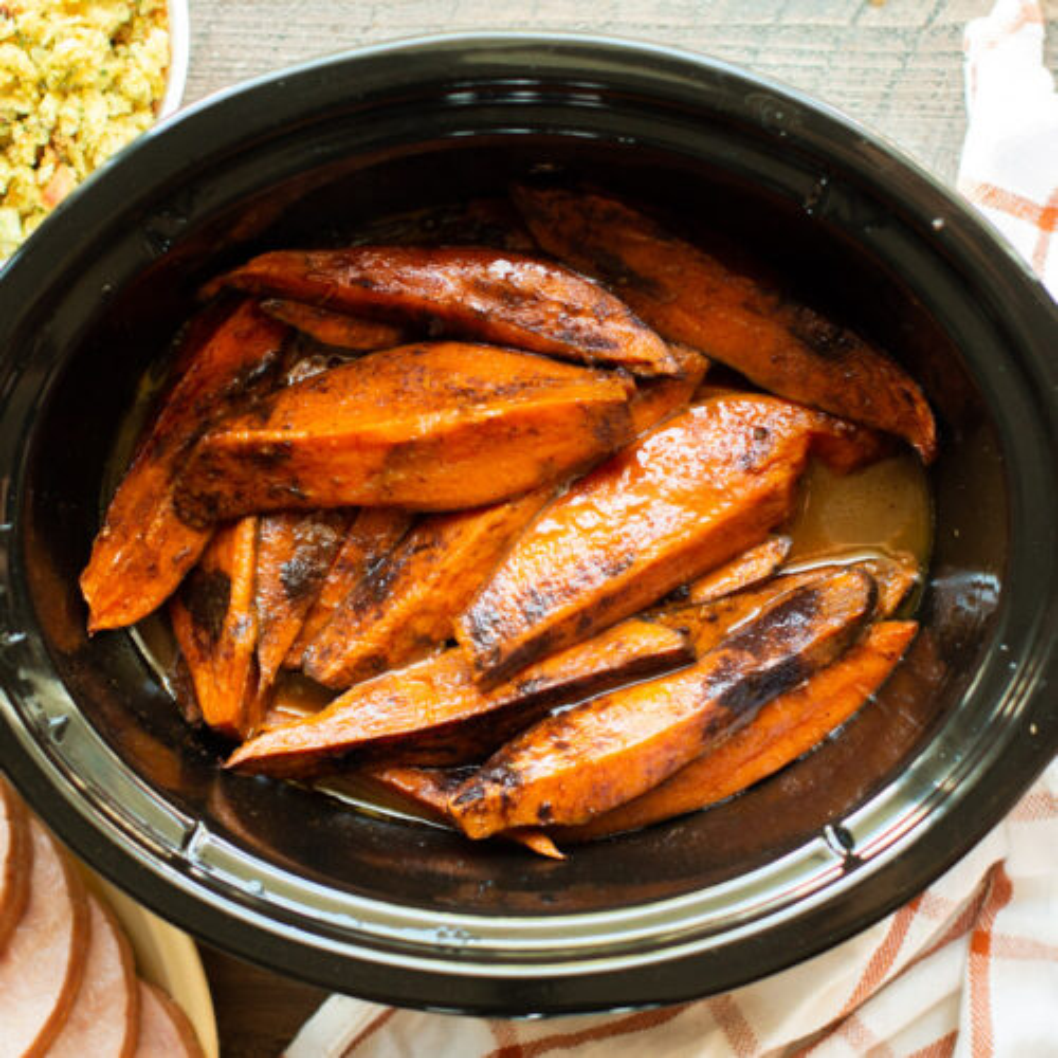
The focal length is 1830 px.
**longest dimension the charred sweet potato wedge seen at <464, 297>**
13.0 cm

